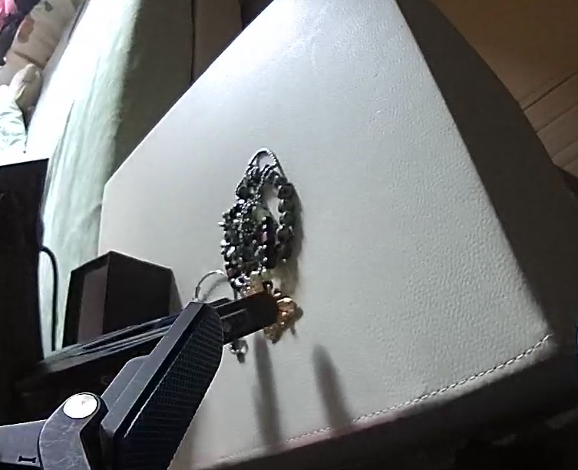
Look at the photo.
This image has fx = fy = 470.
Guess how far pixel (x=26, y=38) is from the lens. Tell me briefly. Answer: I'd estimate 69.0 inches.
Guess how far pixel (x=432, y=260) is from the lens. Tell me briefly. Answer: I'd estimate 7.8 inches.
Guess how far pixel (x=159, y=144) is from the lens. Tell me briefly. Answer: I'd estimate 18.7 inches.
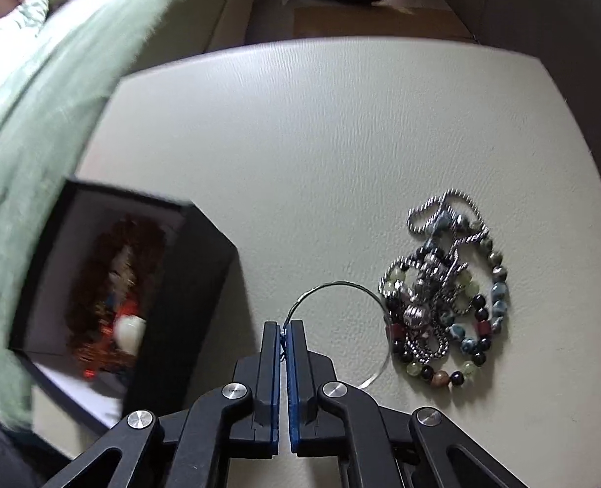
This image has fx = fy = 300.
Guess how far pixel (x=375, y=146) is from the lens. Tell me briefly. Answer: I'd estimate 6.9 inches.
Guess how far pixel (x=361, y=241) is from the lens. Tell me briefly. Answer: I'd estimate 6.2 inches.
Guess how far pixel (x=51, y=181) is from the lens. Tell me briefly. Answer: I'd estimate 8.7 inches.
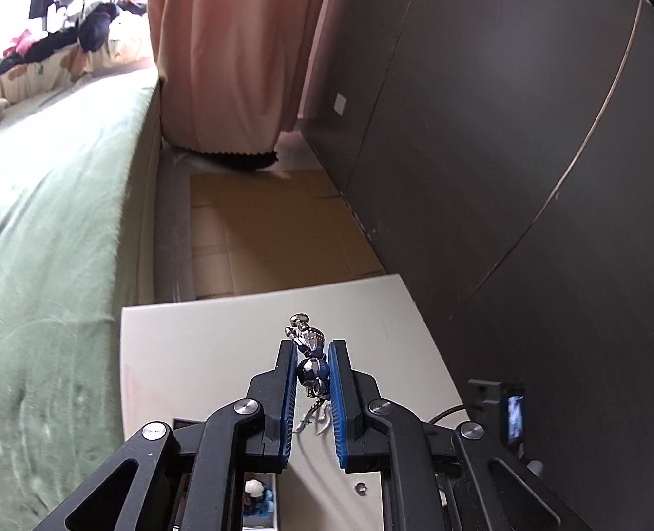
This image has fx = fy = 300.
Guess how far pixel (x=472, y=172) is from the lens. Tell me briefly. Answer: I'd estimate 26.5 inches.
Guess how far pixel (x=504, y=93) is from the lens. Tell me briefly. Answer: I'd estimate 20.6 inches.
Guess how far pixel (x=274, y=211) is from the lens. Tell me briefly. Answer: I'd estimate 45.8 inches.
